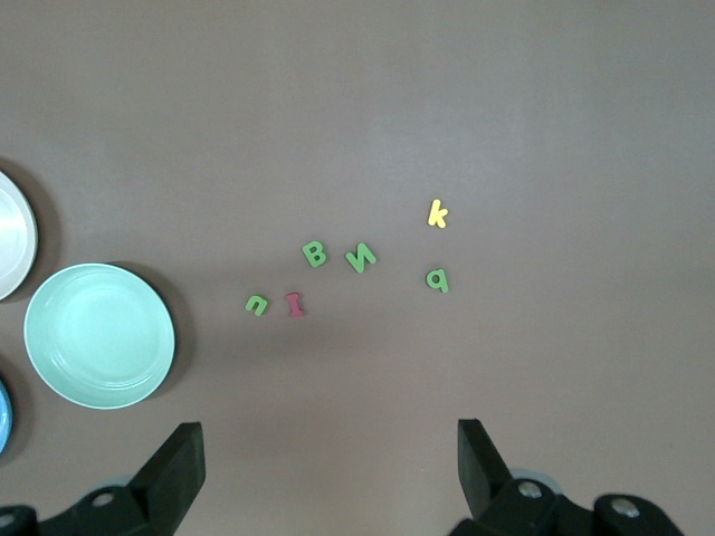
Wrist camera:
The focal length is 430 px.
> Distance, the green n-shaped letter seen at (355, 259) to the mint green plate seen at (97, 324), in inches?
distance from the green n-shaped letter seen at (355, 259) to the mint green plate seen at (97, 324) is roughly 14.2 in
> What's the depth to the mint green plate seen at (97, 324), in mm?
The range from the camera to the mint green plate seen at (97, 324) is 580 mm.
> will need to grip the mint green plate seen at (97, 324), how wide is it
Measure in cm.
The estimated width of the mint green plate seen at (97, 324) is 19.5 cm.
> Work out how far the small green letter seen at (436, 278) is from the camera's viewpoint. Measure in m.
From where the picture was taken, the small green letter seen at (436, 278) is about 0.573 m away.
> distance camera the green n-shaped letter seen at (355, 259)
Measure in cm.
From where the picture was taken, the green n-shaped letter seen at (355, 259) is about 56.8 cm away.
